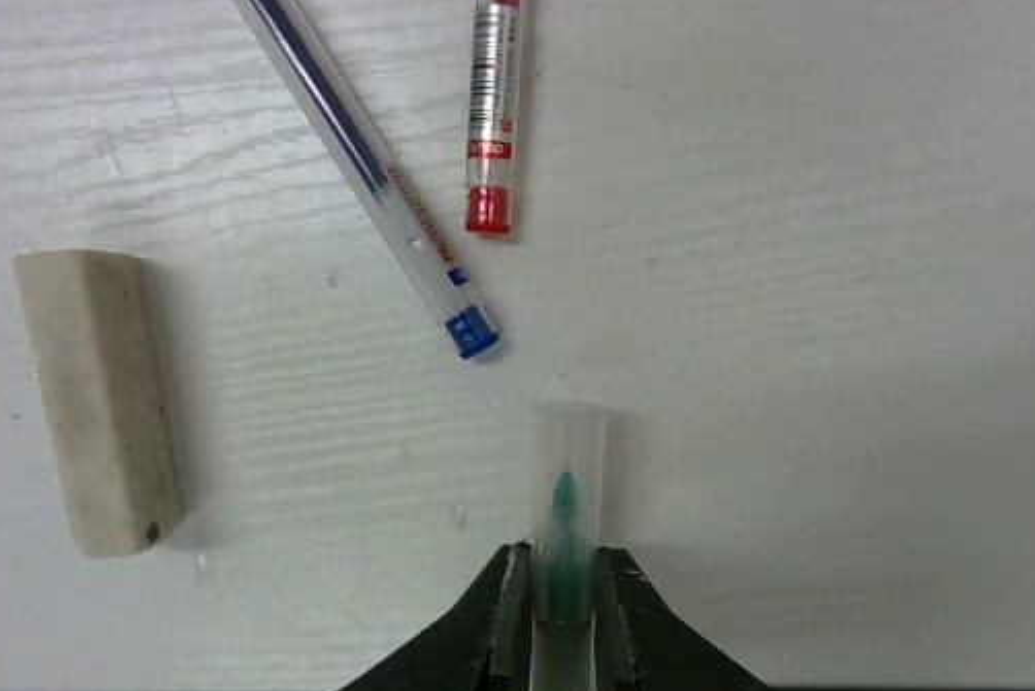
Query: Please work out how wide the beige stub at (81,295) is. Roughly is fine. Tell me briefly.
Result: The true width of the beige stub at (81,295) is 0.02 m.
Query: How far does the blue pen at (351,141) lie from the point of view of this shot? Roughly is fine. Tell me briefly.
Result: In this image, the depth of the blue pen at (351,141) is roughly 0.14 m.
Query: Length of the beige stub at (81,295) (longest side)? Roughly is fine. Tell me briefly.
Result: The span of the beige stub at (81,295) along its longest direction is 0.05 m.
